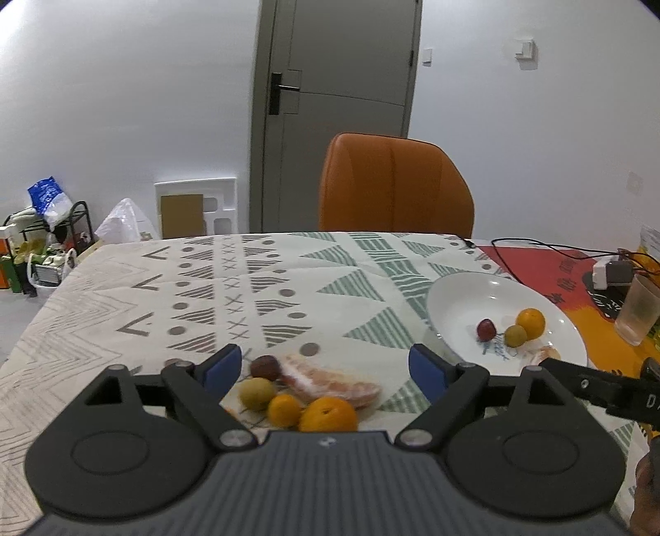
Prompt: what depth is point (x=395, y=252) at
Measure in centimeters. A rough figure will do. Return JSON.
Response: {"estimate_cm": 48}

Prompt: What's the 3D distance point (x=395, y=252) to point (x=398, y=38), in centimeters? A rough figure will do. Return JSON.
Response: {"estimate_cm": 158}

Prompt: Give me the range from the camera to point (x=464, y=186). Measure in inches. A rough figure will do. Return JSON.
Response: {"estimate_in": 31}

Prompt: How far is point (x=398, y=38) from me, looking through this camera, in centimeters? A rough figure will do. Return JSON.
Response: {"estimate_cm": 133}

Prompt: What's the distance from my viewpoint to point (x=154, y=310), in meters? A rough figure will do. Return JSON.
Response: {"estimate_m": 0.31}

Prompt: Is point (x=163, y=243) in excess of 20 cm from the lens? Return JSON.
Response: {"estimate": true}

